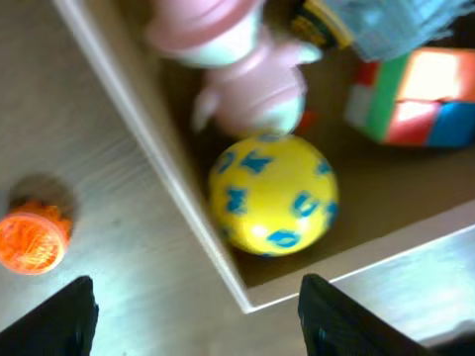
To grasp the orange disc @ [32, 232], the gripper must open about 5.5 cm.
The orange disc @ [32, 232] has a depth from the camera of 22.9 cm.
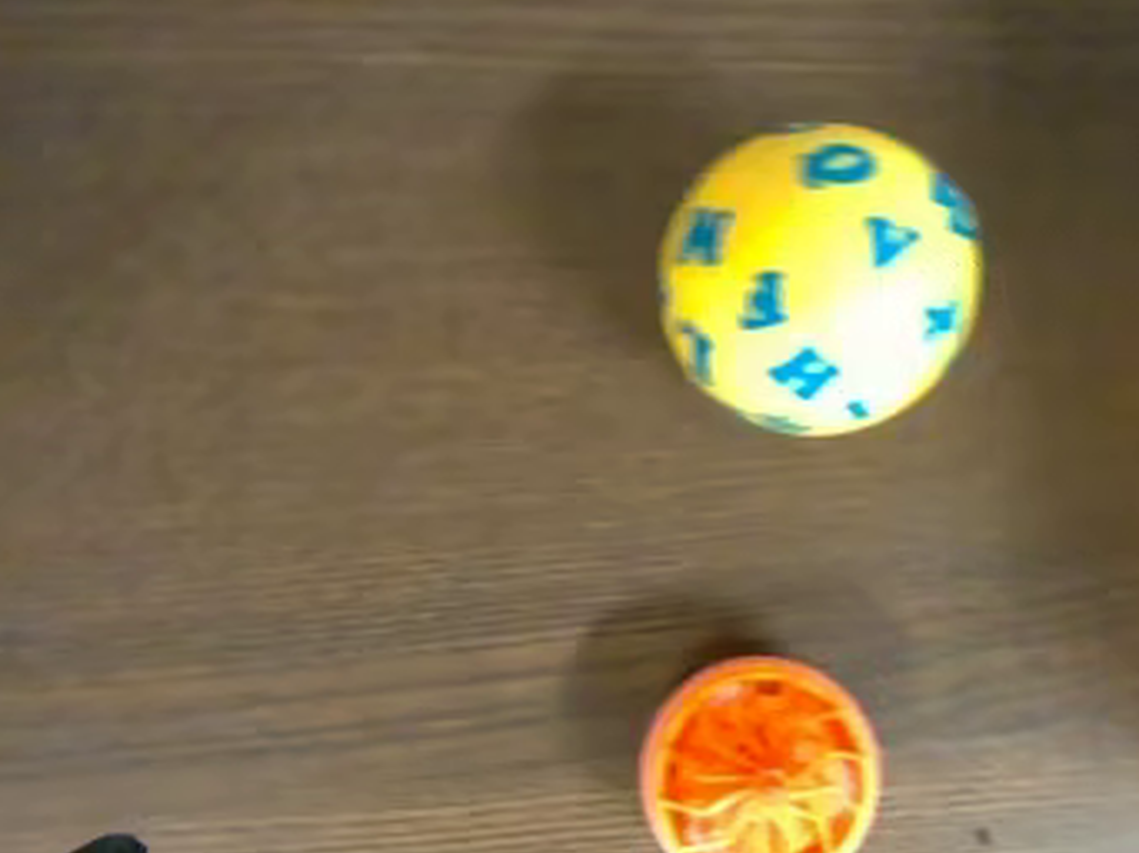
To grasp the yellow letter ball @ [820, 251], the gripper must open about 6.3 cm.
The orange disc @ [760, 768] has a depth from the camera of 23.2 cm.
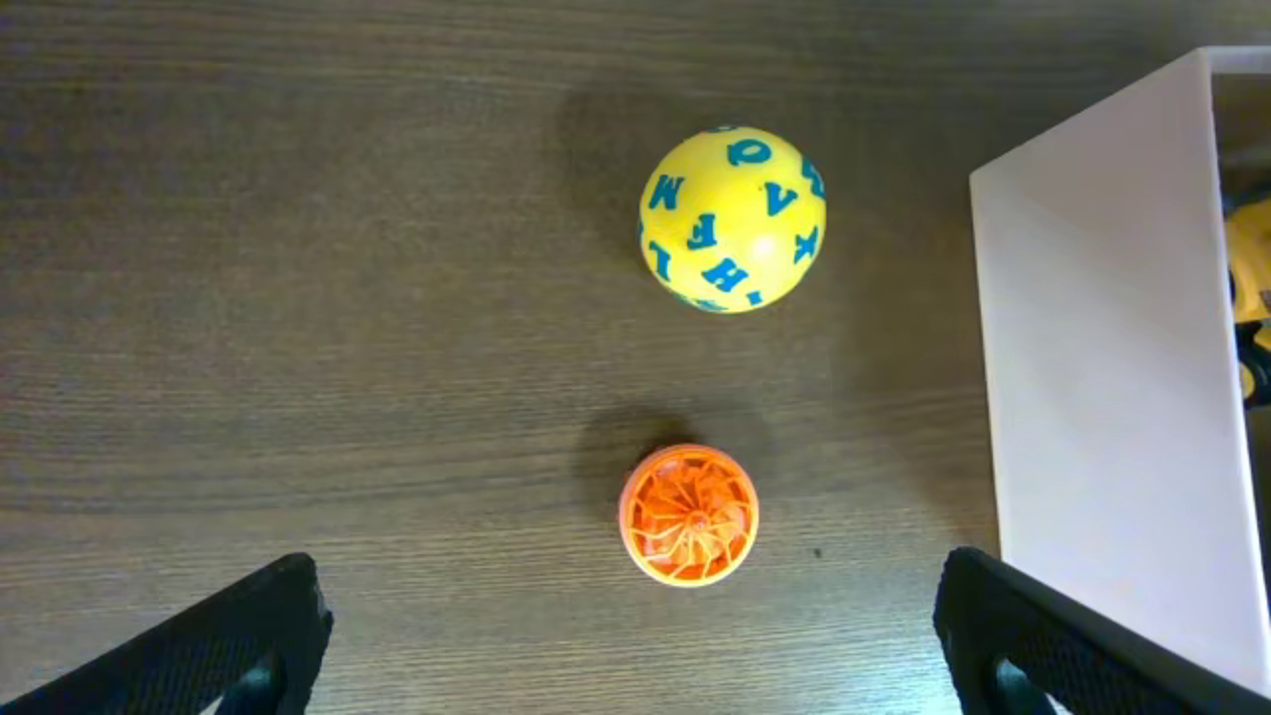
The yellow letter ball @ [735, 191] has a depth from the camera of 20.5 cm.
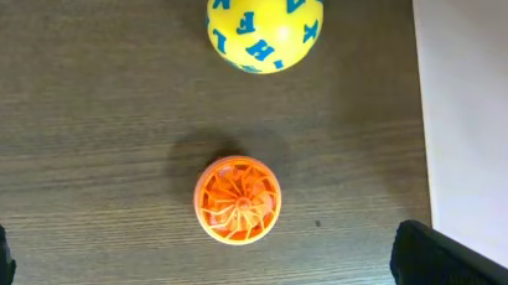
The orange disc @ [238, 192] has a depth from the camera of 23.3 cm.
